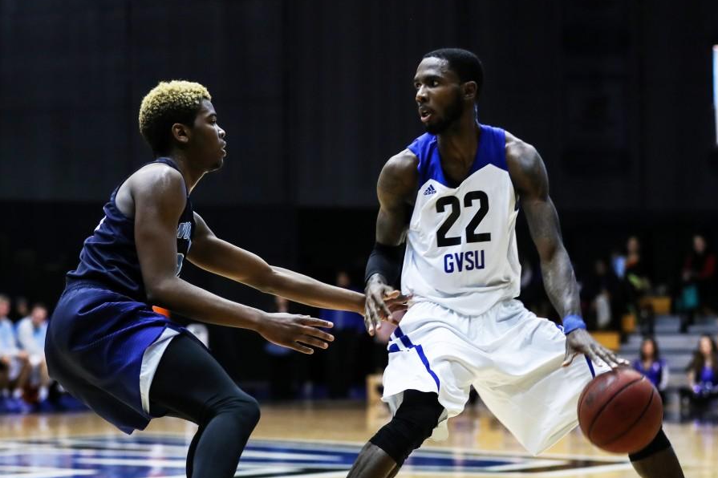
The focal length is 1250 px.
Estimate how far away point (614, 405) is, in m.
4.371
